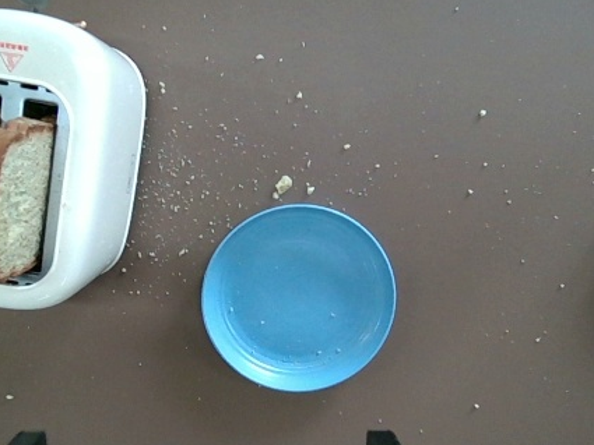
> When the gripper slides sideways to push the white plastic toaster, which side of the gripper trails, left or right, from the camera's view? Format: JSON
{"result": "right"}
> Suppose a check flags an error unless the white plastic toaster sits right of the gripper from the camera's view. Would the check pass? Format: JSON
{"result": "no"}
